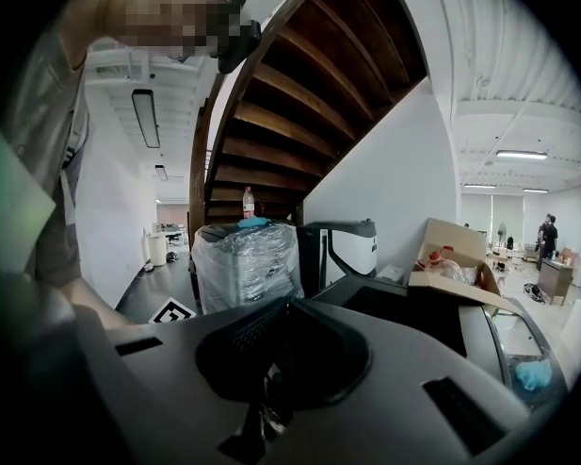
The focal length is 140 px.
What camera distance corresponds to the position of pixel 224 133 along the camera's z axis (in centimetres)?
76.6

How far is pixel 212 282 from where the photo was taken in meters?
0.664

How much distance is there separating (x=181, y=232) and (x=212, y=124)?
7.330 m

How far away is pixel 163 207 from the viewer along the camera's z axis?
5.341 m

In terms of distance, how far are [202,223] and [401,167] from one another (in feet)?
6.449

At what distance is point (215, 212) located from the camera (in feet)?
5.013

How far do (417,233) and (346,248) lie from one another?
0.741 meters

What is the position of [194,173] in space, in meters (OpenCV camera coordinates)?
(-0.940, -0.579, 1.181)

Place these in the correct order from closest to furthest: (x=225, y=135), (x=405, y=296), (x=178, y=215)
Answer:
(x=405, y=296), (x=225, y=135), (x=178, y=215)

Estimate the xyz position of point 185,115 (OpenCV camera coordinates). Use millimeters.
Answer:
(-1480, -1636, 1375)

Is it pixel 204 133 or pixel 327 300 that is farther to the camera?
pixel 204 133

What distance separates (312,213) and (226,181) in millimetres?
1163

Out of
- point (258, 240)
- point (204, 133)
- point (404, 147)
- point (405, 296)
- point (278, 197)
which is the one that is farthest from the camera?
point (278, 197)

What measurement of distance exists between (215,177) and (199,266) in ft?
2.460

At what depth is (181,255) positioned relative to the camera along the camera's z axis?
14.012 feet

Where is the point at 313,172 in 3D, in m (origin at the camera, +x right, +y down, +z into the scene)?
(0.257, -0.684, 1.537)

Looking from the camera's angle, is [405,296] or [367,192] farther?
[367,192]

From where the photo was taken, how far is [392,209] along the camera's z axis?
1193mm

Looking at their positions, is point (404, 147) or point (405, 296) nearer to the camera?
point (405, 296)

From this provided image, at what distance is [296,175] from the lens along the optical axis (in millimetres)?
1655

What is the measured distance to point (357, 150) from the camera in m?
1.315

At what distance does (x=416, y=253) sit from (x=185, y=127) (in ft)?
11.251

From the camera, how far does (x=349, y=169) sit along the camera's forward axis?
1429 millimetres
